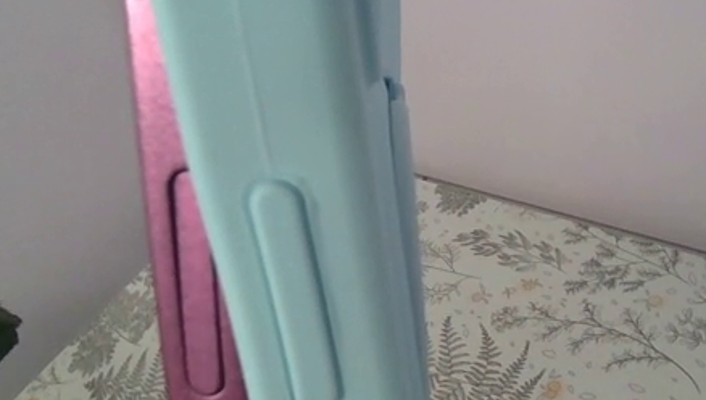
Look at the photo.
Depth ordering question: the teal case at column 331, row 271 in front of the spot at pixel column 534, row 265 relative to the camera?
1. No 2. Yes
2. Yes

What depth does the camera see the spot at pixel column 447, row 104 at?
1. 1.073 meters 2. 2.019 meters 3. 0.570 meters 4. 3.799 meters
3. 0.570 meters

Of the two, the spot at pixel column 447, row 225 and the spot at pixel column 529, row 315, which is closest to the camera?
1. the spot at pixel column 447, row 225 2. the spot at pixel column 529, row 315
2. the spot at pixel column 529, row 315

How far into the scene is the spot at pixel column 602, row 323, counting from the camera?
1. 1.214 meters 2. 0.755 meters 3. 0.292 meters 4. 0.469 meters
4. 0.469 meters

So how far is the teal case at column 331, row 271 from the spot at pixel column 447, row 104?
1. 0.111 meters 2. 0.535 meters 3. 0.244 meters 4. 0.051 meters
2. 0.535 meters

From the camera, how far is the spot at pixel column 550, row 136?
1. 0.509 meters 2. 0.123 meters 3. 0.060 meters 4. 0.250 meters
1. 0.509 meters

